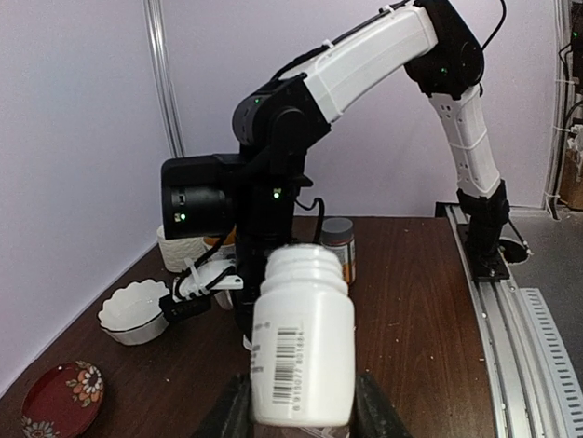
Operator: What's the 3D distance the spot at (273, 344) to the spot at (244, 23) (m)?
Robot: 0.799 m
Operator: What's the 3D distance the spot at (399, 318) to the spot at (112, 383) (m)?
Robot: 0.436 m
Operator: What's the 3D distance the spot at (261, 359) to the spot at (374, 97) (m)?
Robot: 0.701 m
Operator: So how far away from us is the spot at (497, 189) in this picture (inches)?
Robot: 17.0 in
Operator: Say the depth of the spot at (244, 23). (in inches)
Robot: 26.6 in
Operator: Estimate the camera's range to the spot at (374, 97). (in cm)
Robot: 67.2 cm
